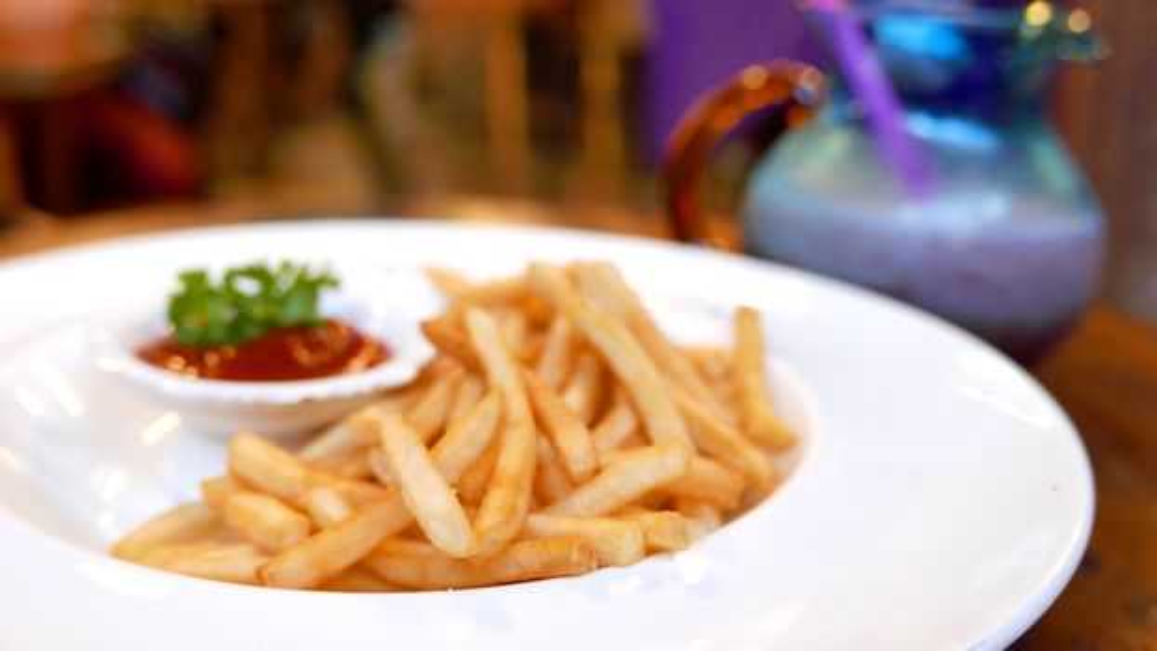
(1) i need the depth for the red ketchup near (274, 354)
I need it in cm. Leave out the unit.
Solution: 50.8
(2) Which one's further back, the pitcher handle near (720, 121) or point (813, 488)?
Solution: pitcher handle near (720, 121)
(3) How far from the camera would you say the parsley garnish near (246, 304) is in cm? Leave out the unit.
Solution: 50.9
(4) What's the distance to the blue liquid in pitcher near (942, 252) from the camera position in cm? Leave out the unit.
Solution: 52.8
